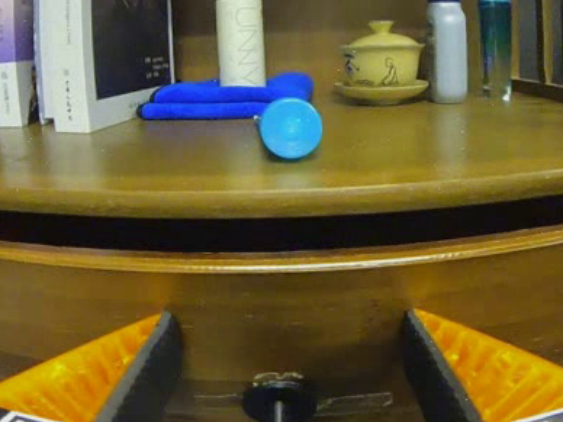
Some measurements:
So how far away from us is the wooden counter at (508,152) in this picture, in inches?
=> 9
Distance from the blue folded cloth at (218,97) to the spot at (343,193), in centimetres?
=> 22
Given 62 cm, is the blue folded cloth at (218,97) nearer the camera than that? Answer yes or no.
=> Yes.
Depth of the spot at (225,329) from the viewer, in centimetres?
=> 15
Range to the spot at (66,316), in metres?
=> 0.15
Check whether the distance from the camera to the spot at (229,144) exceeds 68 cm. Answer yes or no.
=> No.
